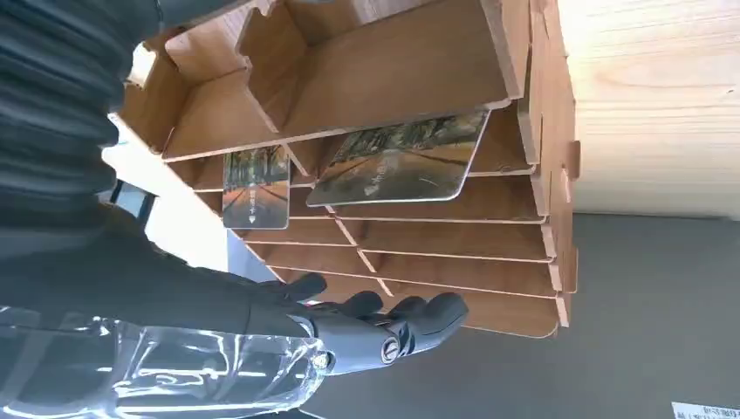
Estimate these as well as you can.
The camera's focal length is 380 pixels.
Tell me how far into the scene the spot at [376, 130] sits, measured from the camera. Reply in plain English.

The spot at [376, 130] lies at roughly 5.4 inches from the camera.

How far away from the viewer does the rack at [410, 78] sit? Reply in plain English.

From the lens, the rack at [410, 78] is about 5.3 inches away.

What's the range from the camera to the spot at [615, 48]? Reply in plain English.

Seen from the camera, the spot at [615, 48] lies at a depth of 7.1 inches.

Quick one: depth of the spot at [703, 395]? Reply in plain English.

The range from the camera to the spot at [703, 395] is 10.1 inches.

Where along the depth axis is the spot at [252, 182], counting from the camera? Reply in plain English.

The camera is separated from the spot at [252, 182] by 7.8 inches.

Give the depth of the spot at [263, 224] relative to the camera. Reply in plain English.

In this image, the depth of the spot at [263, 224] is roughly 7.5 inches.

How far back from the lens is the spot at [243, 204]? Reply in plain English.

In camera coordinates, the spot at [243, 204] has a depth of 7.9 inches.

